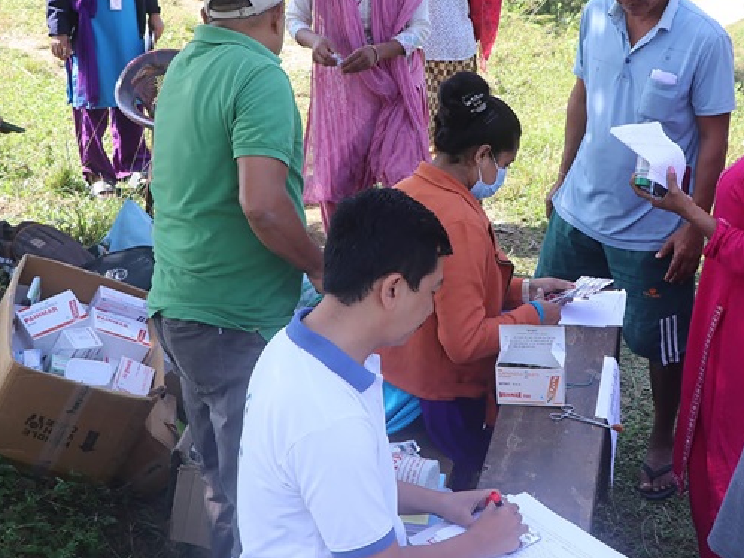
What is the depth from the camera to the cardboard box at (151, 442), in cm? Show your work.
Edge pixels: (175, 395), (130, 491)
Actual size across the line of sight ~ 36.2 cm
Apparent size = sqrt((175 - 130)**2 + (491 - 395)**2) = 106 px
Focal length ~ 1050 px
Depth = focal length * actual size / apparent size = 1050 * 36.2 / 106 = 358.6 cm
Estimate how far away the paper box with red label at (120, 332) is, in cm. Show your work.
Edge pixels: (92, 324), (150, 338)
Actual size across the line of sight ~ 21.8 cm
Apparent size = sqrt((150 - 92)**2 + (338 - 324)**2) = 60 px
Depth = focal length * actual size / apparent size = 1050 * 21.8 / 60 = 381.5 cm
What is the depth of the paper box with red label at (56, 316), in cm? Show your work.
Edge pixels: (24, 335), (83, 304)
Actual size across the line of sight ~ 23.3 cm
Apparent size = sqrt((83 - 24)**2 + (335 - 304)**2) = 67 px
Depth = focal length * actual size / apparent size = 1050 * 23.3 / 67 = 365.1 cm
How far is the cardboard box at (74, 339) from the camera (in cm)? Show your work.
Edge pixels: (52, 348), (103, 346)
Actual size across the line of sight ~ 17.8 cm
Apparent size = sqrt((103 - 52)**2 + (348 - 346)**2) = 51 px
Depth = focal length * actual size / apparent size = 1050 * 17.8 / 51 = 366.5 cm
